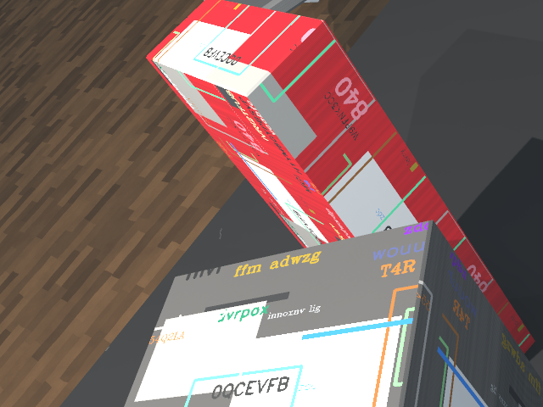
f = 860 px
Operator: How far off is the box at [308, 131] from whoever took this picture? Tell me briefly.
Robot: Seen from the camera, the box at [308, 131] lies at a depth of 29.9cm.
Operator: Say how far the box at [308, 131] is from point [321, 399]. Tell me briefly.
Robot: Taking depth into account, the box at [308, 131] and point [321, 399] are 11.4cm apart.
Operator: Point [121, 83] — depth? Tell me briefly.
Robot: Looking through the camera, point [121, 83] is about 261.4cm away.
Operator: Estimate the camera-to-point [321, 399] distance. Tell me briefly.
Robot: In this image, the depth of point [321, 399] is roughly 21.2cm.
